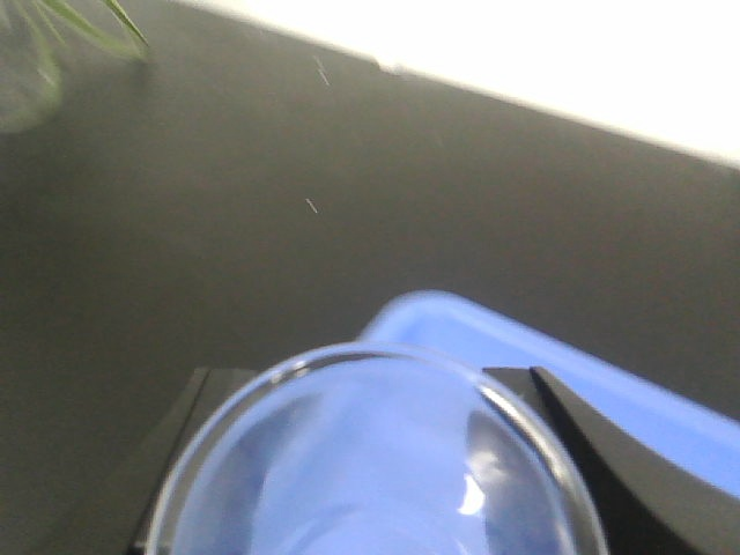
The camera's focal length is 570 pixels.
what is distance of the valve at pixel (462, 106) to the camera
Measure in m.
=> I can't answer that: there isn't a valve in the photo.
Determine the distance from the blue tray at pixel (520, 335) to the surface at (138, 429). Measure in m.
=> The direct distance between the blue tray at pixel (520, 335) and the surface at (138, 429) works out to 0.222 m.
